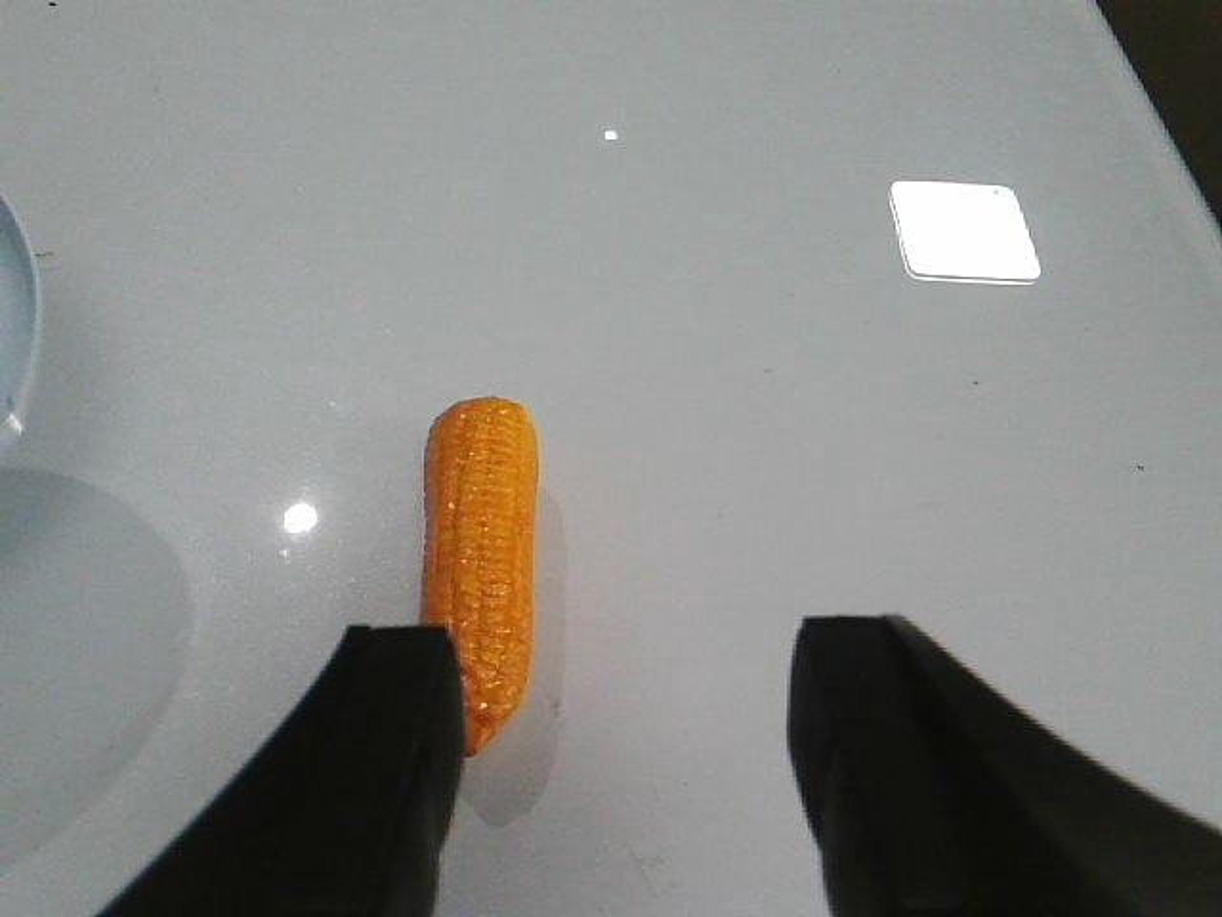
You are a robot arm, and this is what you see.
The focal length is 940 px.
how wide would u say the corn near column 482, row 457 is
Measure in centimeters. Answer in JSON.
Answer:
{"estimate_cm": 3.8}
